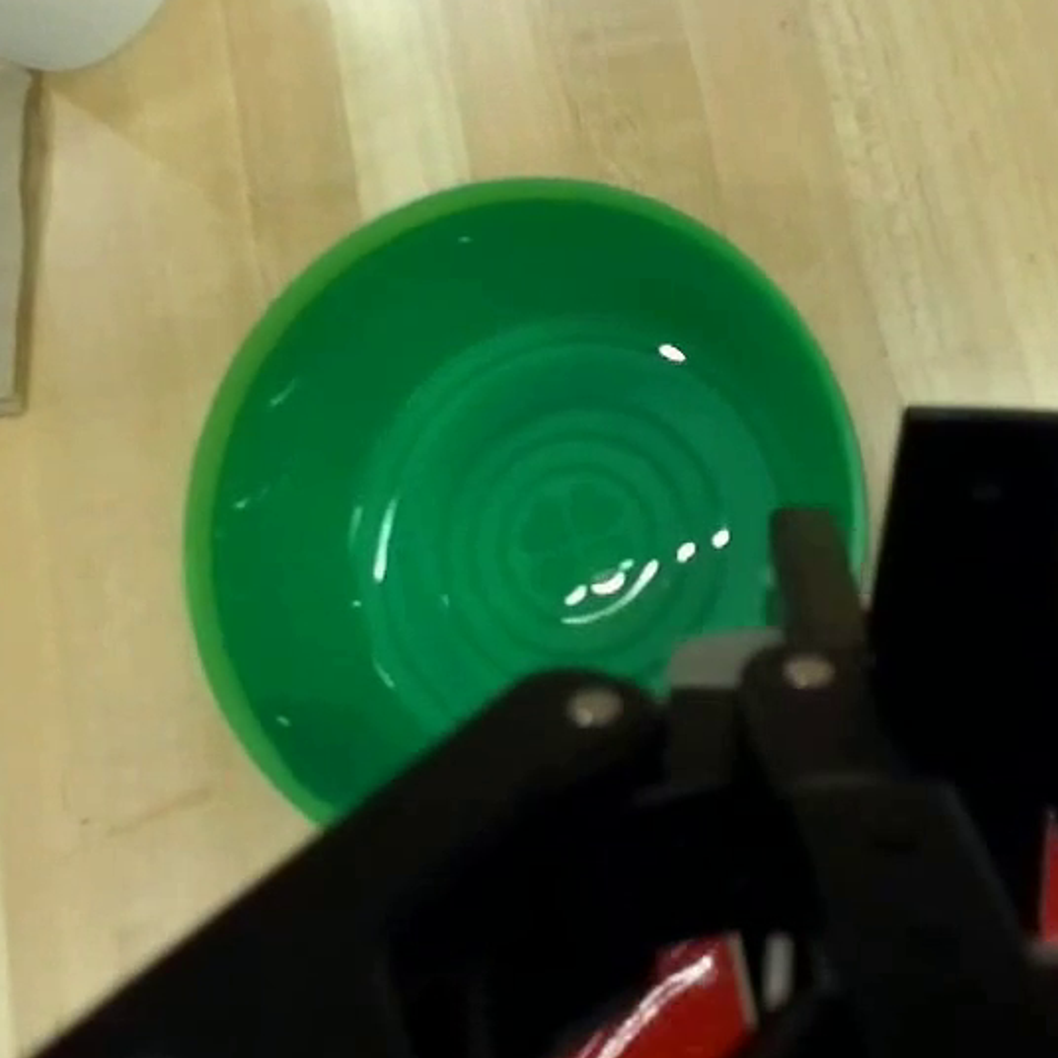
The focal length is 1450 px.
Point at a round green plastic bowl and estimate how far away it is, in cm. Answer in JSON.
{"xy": [526, 415], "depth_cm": 29.4}
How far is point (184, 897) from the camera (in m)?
0.312
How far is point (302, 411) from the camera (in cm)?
27.5
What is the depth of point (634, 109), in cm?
31.9
